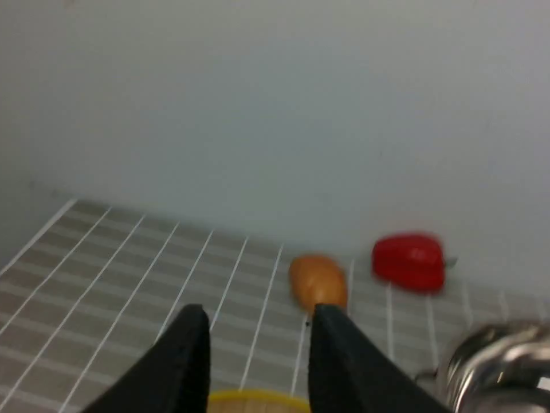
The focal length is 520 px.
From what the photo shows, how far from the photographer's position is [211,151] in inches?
24.33

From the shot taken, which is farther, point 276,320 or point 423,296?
point 423,296

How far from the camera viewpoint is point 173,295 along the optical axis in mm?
552

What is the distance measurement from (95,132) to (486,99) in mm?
444

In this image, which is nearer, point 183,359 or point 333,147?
point 183,359

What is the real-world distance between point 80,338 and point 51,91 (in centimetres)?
29.6

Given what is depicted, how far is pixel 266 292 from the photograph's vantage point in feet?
1.925

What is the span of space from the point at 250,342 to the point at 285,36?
0.316 m

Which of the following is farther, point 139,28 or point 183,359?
point 139,28

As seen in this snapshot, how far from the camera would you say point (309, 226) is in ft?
2.159

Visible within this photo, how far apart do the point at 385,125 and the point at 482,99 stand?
0.101m

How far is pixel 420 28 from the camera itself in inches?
20.76

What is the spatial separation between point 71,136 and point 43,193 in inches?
4.05

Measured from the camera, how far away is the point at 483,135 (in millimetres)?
579

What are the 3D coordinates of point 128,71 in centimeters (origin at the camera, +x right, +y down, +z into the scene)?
(-16.5, -15.1, 57.9)

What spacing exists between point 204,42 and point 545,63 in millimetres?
347

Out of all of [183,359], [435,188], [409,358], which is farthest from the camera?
[435,188]

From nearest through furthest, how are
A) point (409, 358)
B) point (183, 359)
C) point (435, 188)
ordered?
1. point (183, 359)
2. point (409, 358)
3. point (435, 188)

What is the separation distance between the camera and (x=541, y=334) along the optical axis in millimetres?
502

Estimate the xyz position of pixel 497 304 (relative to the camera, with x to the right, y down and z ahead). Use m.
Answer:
(0.272, 0.121, 0.649)

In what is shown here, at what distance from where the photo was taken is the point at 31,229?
0.711 m

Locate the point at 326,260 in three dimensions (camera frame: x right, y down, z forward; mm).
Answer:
(57, 60, 578)

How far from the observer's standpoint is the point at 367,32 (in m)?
0.534
